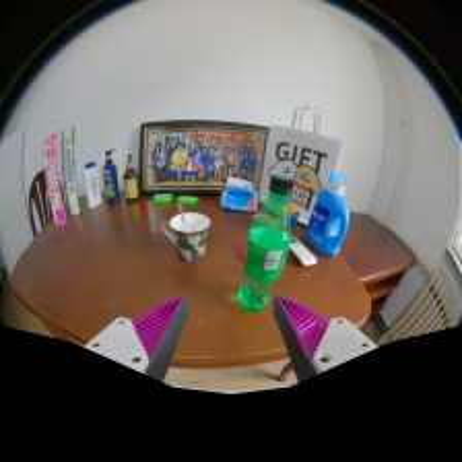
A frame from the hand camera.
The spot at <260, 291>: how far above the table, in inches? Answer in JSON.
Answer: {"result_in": 2.6}
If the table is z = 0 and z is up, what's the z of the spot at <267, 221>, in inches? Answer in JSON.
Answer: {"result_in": 7.5}
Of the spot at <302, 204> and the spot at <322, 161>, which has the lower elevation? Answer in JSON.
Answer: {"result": "spot at <302, 204>"}
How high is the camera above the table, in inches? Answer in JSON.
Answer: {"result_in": 11.5}
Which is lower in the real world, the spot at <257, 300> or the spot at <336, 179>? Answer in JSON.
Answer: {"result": "spot at <257, 300>"}
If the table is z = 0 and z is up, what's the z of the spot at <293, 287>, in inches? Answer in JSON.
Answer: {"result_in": 0.0}
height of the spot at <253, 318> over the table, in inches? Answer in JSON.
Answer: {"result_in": 0.0}
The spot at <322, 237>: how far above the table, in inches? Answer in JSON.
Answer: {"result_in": 1.8}
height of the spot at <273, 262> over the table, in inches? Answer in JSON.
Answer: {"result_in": 5.3}
